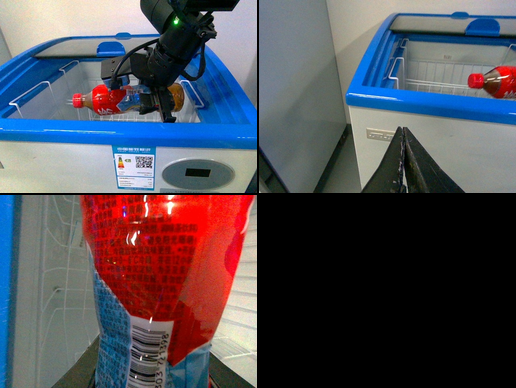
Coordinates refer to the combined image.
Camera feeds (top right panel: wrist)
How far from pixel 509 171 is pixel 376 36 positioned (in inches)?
15.22

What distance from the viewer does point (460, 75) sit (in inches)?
28.89

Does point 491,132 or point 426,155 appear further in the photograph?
point 491,132

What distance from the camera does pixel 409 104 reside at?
0.239 m

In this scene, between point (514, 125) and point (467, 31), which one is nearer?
point (514, 125)

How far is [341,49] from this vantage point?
32.92 inches

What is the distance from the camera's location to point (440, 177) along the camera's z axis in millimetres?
63

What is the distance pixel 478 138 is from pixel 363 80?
210 millimetres

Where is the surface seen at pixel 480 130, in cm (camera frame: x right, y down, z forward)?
(14.2, 4.8, 24.4)

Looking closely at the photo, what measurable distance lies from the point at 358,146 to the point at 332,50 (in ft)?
2.163

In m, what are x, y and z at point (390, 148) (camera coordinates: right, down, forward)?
(0.002, 0.024, 0.078)

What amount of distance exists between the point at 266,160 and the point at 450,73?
2.530 ft

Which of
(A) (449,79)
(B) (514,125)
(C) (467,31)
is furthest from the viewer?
(A) (449,79)

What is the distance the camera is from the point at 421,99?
236mm

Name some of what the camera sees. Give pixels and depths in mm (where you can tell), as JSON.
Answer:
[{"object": "fridge", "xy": [428, 106], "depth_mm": 233}, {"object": "grey cabinet", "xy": [295, 80]}]

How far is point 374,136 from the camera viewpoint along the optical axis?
0.962ft

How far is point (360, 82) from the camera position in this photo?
268 millimetres

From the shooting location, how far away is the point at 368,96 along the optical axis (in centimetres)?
24.9
